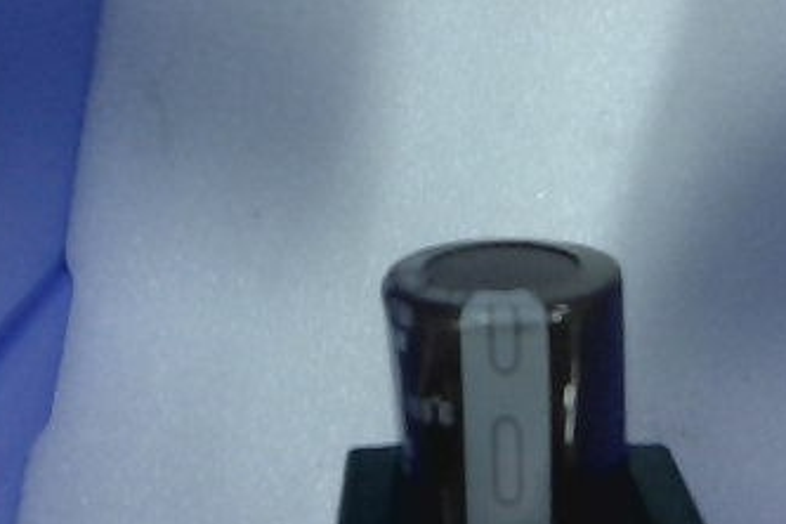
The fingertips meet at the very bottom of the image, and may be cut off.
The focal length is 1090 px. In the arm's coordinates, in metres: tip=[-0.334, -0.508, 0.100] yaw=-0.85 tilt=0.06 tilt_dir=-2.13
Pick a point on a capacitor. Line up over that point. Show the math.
Capacitor: at (506, 331)
Where the gripper would land: (508, 511)
Error right in the image ~ -0.002 m
Error up in the image ~ 0.035 m
Image right, in the arm's axes = (cos(yaw), sin(yaw)) = (cos(-0.85), sin(-0.85)) = (0.660, -0.751)
Image up, in the arm's axes = (-sin(yaw), cos(yaw)) = (0.751, 0.660)
Move = error right * image right + error up * image up = -0.002 * (0.660, -0.751) + 0.035 * (0.751, 0.660) = (0.025, 0.025) m
Goal = tip + move = (-0.334, -0.508) + (0.025, 0.025) = (-0.309, -0.483) m
Distance to move = sqrt(0.025**2 + 0.025**2) = 0.035 m
Lined up before the move (within 0.02 m)? 0.035 >= 0.02, so no
